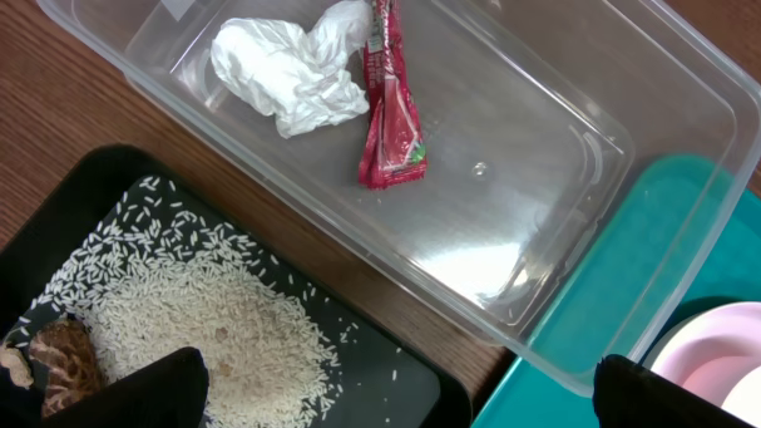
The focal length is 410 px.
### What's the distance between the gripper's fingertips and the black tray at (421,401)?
About 203 mm

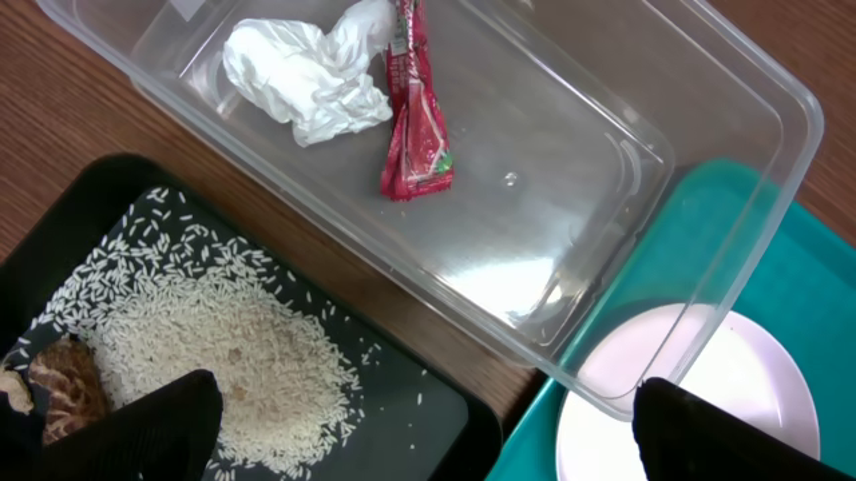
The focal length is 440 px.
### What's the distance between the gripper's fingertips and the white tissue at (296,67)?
About 187 mm

